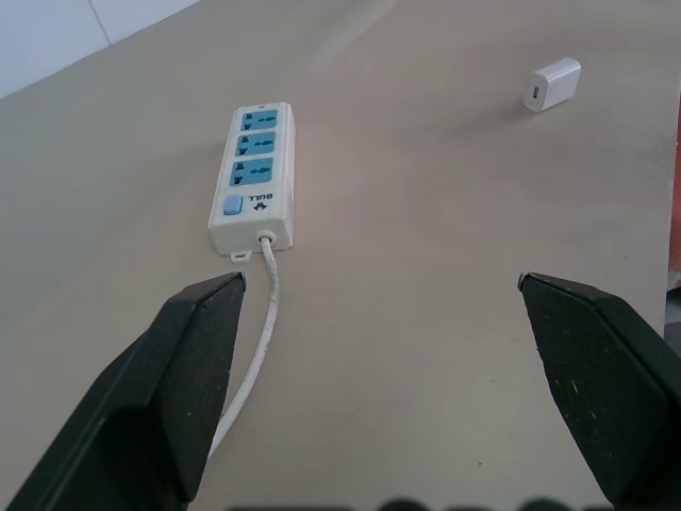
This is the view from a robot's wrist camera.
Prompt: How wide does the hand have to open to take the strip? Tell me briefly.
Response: About 5.7 cm, judging by the image.

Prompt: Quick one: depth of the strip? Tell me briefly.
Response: Maybe 32.1 cm.

